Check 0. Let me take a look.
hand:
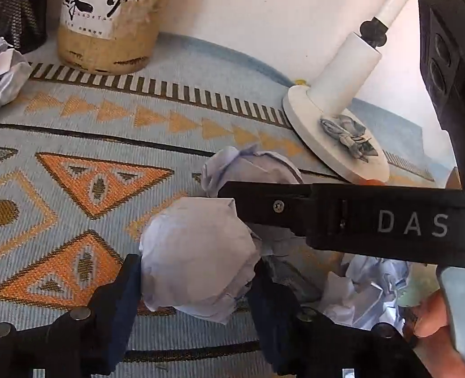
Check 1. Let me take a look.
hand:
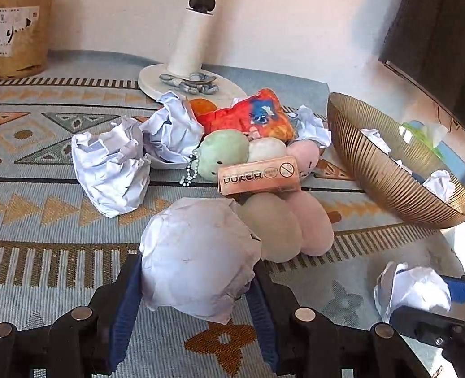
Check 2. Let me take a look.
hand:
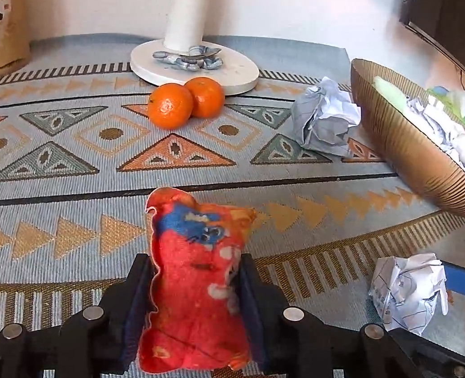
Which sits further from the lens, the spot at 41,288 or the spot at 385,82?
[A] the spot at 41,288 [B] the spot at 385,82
[B] the spot at 385,82
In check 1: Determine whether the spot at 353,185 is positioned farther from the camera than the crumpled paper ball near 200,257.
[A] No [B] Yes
[B] Yes
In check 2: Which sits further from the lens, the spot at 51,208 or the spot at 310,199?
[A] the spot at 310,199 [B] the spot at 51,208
[A] the spot at 310,199
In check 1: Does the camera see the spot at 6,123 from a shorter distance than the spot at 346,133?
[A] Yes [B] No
[A] Yes
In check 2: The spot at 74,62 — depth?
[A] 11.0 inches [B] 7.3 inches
[A] 11.0 inches
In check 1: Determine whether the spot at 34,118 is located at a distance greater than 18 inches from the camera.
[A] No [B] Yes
[A] No
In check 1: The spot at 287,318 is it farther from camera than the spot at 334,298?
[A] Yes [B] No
[B] No
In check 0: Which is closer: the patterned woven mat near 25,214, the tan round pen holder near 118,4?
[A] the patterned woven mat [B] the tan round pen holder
[A] the patterned woven mat
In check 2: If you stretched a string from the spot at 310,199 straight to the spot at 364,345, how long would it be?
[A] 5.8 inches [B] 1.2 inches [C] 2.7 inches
[A] 5.8 inches
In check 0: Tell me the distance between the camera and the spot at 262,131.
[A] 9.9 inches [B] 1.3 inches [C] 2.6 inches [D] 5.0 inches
[A] 9.9 inches
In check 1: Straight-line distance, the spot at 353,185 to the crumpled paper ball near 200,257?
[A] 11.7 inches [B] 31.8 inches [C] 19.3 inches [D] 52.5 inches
[A] 11.7 inches
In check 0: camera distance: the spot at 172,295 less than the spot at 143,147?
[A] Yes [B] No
[A] Yes
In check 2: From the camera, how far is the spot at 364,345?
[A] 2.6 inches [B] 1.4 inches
[A] 2.6 inches
